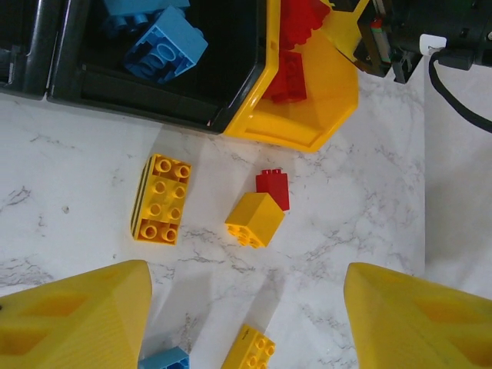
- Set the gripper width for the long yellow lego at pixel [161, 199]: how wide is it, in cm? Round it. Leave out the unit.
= 4
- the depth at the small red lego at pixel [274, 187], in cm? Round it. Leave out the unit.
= 30
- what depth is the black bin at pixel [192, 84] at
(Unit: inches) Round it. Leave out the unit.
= 10
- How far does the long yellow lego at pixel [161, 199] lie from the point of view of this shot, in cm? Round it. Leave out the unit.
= 22
